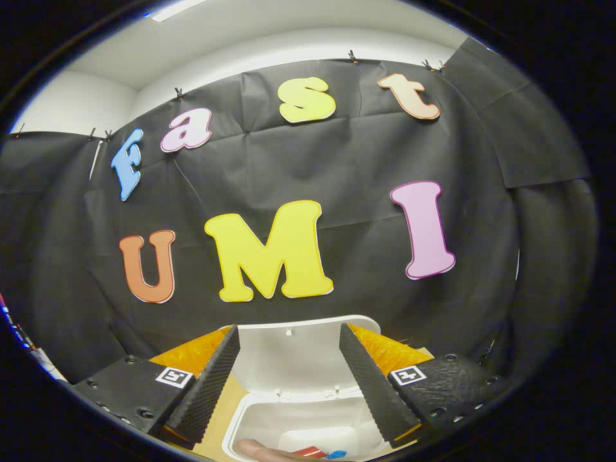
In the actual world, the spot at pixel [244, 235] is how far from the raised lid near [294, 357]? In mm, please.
437 mm
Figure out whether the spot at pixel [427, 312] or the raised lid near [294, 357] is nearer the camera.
the raised lid near [294, 357]
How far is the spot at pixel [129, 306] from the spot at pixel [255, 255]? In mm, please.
631 mm
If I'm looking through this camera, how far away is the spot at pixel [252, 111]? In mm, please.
590 mm
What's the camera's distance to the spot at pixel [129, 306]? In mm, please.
542 mm
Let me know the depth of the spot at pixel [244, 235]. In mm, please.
568 mm
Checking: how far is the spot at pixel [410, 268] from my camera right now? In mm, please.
523 mm
